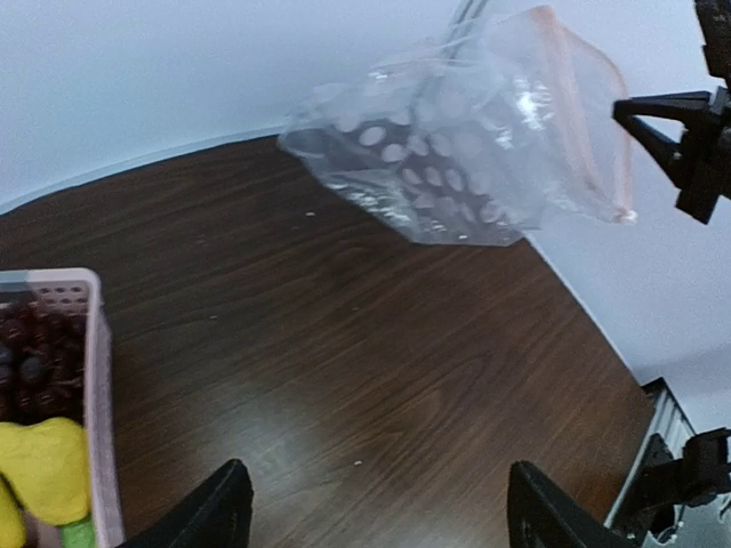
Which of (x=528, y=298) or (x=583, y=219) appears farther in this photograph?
(x=583, y=219)

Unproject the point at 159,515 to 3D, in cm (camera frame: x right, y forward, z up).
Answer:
(-17.0, 23.4, -18.2)

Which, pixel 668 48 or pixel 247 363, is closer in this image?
pixel 247 363

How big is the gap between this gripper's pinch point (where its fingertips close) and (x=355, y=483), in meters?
0.248

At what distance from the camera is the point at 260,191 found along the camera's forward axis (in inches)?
17.96

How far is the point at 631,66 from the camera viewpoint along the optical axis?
1.370 feet

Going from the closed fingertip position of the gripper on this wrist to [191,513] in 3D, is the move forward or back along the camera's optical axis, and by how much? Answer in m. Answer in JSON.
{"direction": "back", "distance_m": 0.029}

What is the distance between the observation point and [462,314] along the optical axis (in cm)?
46.3

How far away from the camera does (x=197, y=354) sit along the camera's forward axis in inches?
12.65

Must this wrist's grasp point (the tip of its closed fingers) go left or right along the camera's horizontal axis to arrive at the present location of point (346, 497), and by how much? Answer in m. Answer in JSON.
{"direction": "left", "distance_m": 0.026}

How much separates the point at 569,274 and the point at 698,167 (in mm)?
465

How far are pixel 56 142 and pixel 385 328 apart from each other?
1.469ft

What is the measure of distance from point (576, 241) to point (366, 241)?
37.7cm

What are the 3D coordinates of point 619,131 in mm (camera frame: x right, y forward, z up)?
(190, 242, 120)

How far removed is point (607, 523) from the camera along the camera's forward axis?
36.1 centimetres

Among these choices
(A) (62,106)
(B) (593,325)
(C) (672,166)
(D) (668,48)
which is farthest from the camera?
(B) (593,325)

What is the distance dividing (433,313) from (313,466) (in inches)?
8.82

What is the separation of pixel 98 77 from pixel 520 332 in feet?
1.976

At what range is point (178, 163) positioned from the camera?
434 mm

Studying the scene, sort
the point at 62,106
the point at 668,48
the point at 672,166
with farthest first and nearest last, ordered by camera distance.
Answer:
1. the point at 668,48
2. the point at 62,106
3. the point at 672,166

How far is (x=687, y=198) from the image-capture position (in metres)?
0.192

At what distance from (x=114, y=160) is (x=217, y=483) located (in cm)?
48.9

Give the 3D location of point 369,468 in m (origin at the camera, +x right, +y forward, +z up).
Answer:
(-0.005, 0.320, -0.165)

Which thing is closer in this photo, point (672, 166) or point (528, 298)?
point (672, 166)

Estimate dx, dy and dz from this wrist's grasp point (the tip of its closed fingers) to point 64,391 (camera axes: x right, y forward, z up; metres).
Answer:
(-0.218, 0.108, -0.021)

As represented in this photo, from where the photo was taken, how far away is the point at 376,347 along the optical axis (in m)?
0.393

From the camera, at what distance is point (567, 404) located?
17.44 inches
